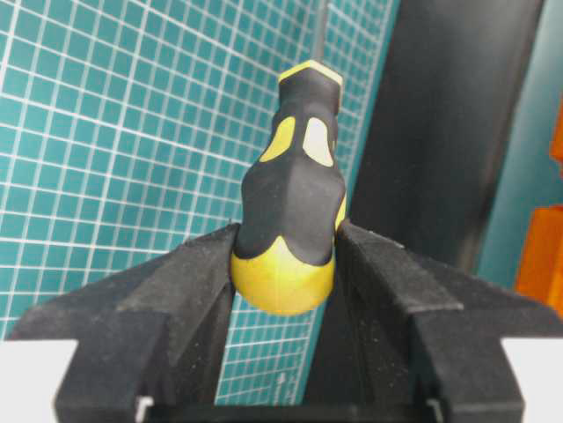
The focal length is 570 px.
Q1. Tell me the distance from the viewpoint to point <540, 374>. Measure in centimeters. Roughly is fine. Return JSON.
A1. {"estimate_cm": 8}

Q2. Distance from point <113, 248> to point <540, 374> in centimeters? Roughly is fine. Return JSON.
A2. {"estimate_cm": 19}

Q3. Could you work out the distance between point <214, 248> and point <510, 348> in centimeters? Roughly is fine. Return JSON.
A3. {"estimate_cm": 6}

Q4. Give me the range from the camera to point <510, 348>. Measure in centimeters. Roughly is fine. Return JSON.
A4. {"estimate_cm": 8}

Q5. What distance separates point <232, 283> from point <231, 14> in centimeters? Roughly is fine. Return JSON.
A5. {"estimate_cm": 16}

Q6. Compare point <214, 248> with point <113, 248>: which one is closer to the camera? Return JSON.
A6. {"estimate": "point <214, 248>"}

